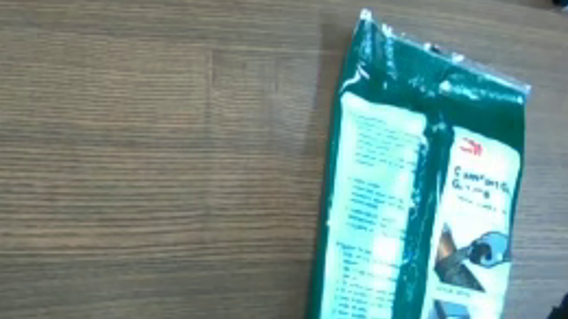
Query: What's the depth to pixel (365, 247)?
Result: Its depth is about 37.8 cm.
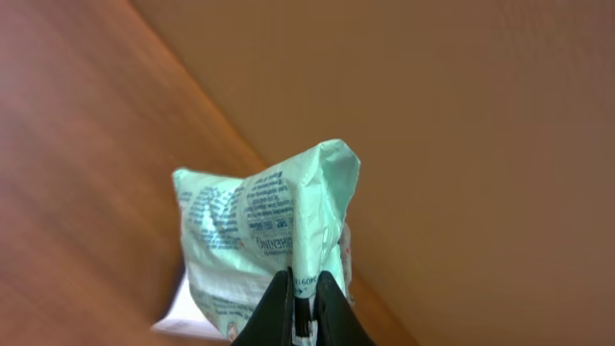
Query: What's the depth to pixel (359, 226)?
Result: Its depth is about 43.4 cm.
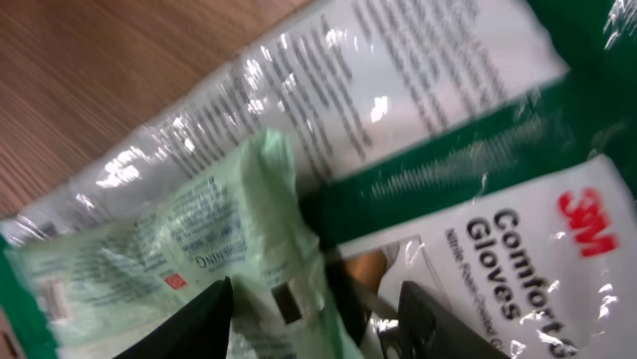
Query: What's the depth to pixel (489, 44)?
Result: Its depth is about 8.0 cm.
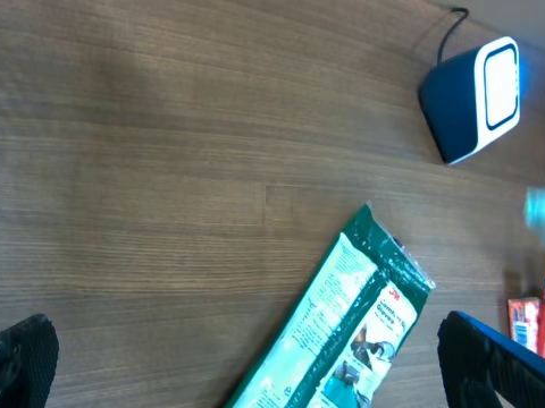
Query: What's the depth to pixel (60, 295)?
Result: Its depth is about 26.0 cm.
